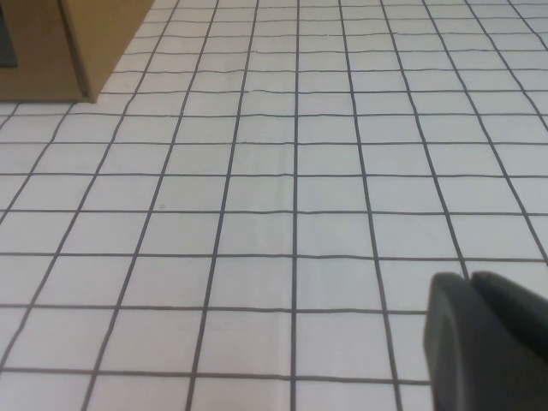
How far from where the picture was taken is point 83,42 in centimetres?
41.2

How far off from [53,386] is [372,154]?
0.251 metres

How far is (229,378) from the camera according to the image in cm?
24.5

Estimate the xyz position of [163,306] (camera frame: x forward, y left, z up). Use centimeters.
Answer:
(27.8, 5.5, -5.2)

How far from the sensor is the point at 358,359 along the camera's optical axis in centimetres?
25.0

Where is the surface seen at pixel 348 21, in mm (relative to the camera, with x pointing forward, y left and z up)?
(553, -86, 201)

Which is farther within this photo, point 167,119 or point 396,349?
point 167,119

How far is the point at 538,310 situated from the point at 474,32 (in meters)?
0.494

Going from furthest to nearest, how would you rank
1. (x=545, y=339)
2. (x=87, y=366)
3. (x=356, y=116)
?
(x=356, y=116) > (x=87, y=366) > (x=545, y=339)

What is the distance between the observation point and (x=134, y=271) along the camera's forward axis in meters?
0.298

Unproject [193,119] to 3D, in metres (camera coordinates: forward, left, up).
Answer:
(0.420, 0.059, 0.075)

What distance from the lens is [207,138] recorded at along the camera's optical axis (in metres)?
0.399

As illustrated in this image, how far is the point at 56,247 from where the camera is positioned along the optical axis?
1.037ft

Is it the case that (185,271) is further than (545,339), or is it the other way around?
(185,271)

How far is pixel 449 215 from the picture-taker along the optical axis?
0.322 m

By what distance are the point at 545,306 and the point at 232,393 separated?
0.564ft

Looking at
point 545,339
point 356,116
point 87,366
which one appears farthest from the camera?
point 356,116

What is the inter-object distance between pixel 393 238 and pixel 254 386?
0.409 ft

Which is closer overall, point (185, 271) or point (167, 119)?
point (185, 271)

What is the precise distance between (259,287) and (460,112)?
0.765ft

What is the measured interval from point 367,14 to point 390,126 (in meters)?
0.221

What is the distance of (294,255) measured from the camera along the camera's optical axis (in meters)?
0.302

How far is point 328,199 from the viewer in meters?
0.339
